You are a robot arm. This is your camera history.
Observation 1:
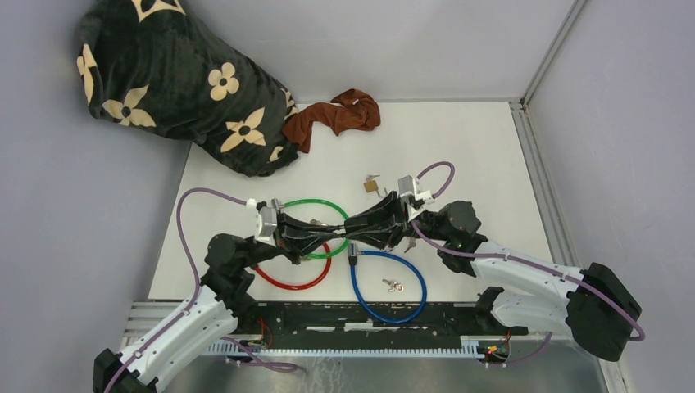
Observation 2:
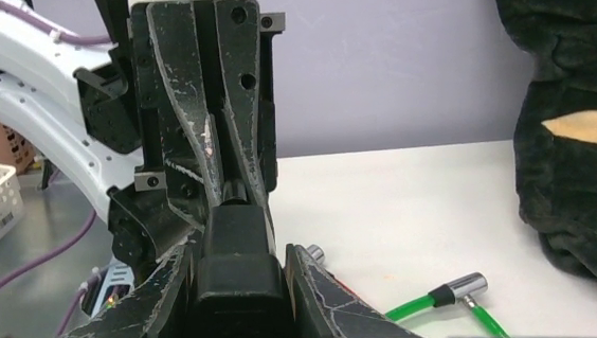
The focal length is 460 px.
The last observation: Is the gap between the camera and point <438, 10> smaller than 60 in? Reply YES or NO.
YES
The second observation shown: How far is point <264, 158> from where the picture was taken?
9.7 in
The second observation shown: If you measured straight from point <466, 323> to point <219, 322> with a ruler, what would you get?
17.1 in
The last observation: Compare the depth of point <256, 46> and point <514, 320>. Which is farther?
Point <514, 320>
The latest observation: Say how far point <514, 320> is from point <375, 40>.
17.0 in
